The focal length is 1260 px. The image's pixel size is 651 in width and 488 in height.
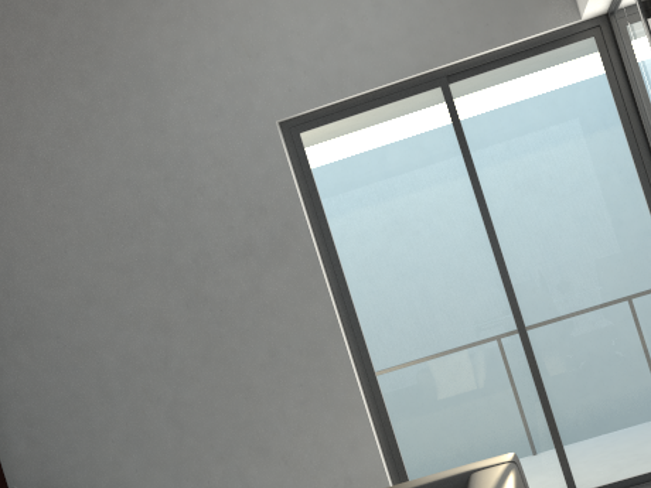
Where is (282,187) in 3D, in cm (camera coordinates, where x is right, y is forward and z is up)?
(-25, 738, 33)

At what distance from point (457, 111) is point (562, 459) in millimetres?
2119

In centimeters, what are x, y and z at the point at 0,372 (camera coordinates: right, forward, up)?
(-197, 766, -78)

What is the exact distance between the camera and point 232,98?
7.40m

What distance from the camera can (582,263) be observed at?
23.8ft

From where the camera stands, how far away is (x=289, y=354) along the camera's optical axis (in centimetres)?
740

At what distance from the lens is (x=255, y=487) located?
293 inches

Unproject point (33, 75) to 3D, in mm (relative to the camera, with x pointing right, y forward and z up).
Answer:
(-1757, 7581, 1013)

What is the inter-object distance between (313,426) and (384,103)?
194 centimetres

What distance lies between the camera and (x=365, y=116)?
7396 mm

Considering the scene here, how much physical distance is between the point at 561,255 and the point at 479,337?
676 mm

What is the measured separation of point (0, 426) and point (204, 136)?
7.11ft

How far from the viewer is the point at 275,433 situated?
7422 mm

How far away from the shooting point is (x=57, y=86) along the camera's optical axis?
756cm

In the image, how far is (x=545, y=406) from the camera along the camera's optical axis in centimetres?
728

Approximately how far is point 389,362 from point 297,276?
747 mm

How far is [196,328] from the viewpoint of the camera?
747cm

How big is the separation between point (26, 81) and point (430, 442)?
10.6 feet
